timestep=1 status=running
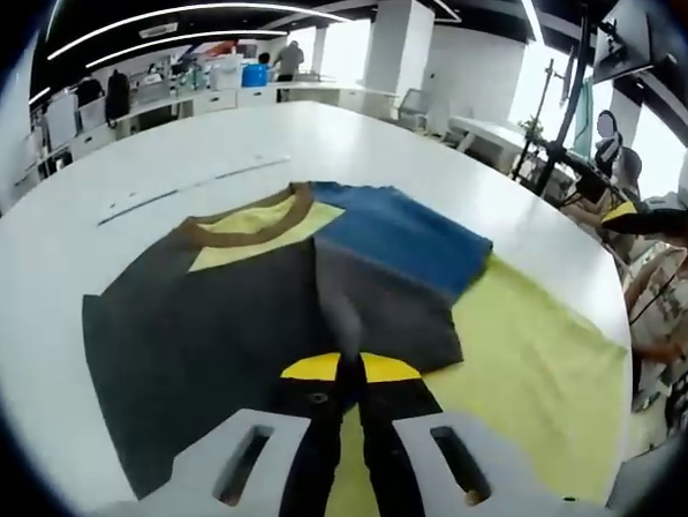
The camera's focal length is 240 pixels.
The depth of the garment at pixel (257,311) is 14.3 centimetres.
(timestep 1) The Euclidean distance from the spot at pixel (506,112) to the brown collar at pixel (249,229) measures 459.4 centimetres.
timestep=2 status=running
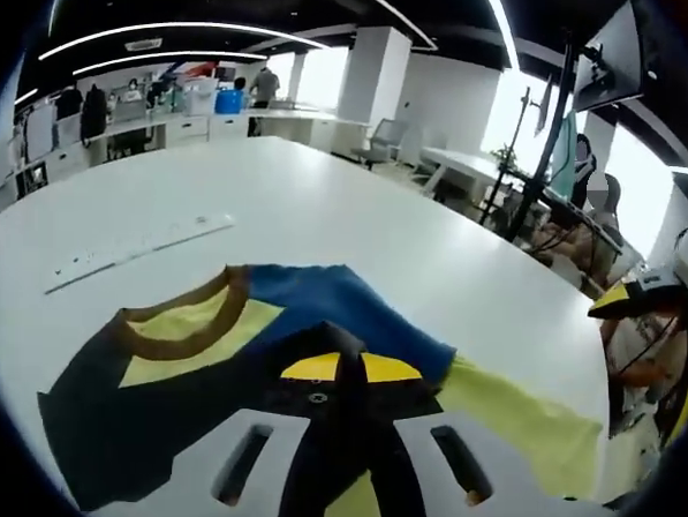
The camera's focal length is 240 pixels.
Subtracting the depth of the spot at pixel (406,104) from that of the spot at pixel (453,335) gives -370.1 centimetres.
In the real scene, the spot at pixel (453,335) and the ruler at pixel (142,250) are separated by 36.2 centimetres, point to point.
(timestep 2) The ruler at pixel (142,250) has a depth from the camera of 22.1 centimetres.
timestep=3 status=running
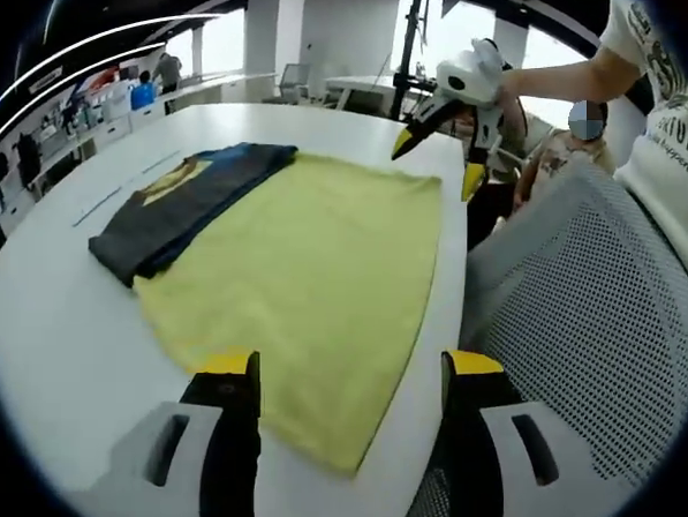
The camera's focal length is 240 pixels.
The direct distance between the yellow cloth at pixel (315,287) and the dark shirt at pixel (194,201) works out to 20.8 centimetres.
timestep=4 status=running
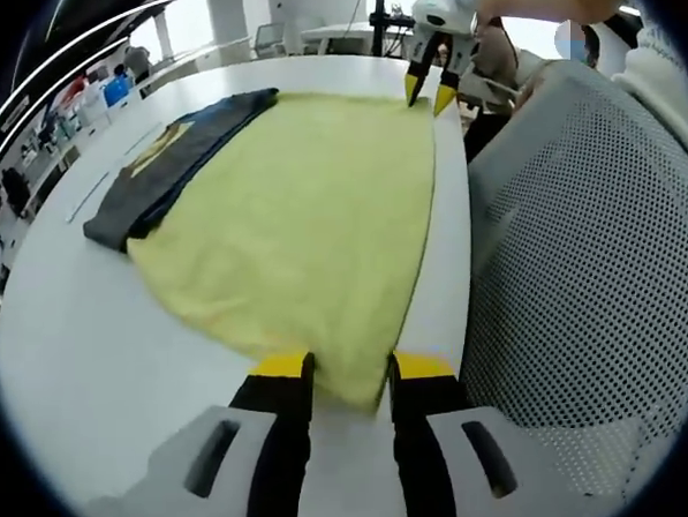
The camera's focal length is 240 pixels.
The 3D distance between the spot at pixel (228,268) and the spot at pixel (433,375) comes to 14.2 centimetres.
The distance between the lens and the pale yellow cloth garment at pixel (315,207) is 18.5 centimetres.
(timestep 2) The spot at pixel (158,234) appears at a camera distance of 25.3 centimetres.
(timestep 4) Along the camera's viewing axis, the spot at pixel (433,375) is 8.4 centimetres out.
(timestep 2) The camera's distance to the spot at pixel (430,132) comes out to 222.5 centimetres.
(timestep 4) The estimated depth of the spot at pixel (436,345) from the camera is 12.7 centimetres.
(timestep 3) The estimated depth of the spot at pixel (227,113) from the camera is 64.5 centimetres.
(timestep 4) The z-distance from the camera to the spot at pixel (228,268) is 15.7 centimetres.
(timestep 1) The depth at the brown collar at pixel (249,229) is 20.4 centimetres.
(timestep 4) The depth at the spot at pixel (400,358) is 10.1 centimetres.
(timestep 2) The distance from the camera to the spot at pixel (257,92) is 324.5 centimetres.
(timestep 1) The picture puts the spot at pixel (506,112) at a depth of 289.6 centimetres.
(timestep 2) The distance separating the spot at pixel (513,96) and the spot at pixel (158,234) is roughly 479.6 centimetres.
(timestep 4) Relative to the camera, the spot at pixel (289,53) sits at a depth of 217.1 centimetres.
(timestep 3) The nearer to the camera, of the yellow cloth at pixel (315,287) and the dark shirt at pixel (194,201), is the yellow cloth.
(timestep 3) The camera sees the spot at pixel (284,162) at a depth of 35.0 centimetres.
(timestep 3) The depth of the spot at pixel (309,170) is 34.5 centimetres.
